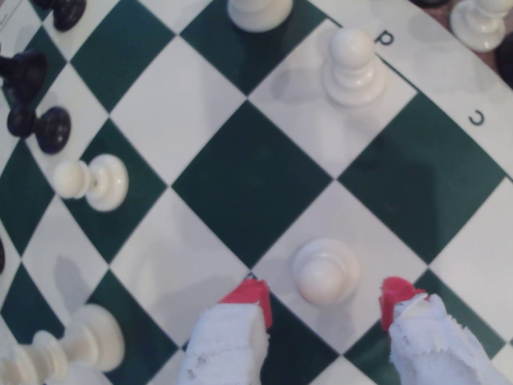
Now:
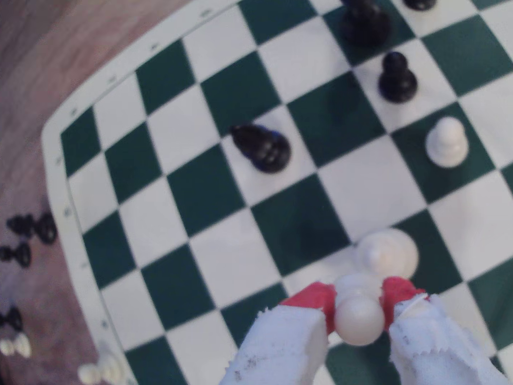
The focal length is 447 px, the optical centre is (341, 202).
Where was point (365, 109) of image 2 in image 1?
[33, 176]
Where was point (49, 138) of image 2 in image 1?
out of view
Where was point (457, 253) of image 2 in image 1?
[157, 316]
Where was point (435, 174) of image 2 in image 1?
[103, 224]
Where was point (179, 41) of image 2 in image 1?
out of view
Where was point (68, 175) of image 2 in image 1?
out of view
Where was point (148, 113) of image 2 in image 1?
out of view
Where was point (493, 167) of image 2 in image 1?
[161, 187]
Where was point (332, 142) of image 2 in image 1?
[21, 225]
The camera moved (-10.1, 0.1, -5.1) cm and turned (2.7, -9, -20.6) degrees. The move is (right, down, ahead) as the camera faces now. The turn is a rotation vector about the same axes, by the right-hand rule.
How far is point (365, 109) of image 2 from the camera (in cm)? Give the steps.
Same point in image 1: (33, 176)
Lens distortion: too large to triangulate
Depth by eye ≈ 20.4 cm
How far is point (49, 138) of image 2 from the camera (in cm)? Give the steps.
Same point in image 1: out of view, so can't triangulate
Depth by eye ≈ 24.3 cm
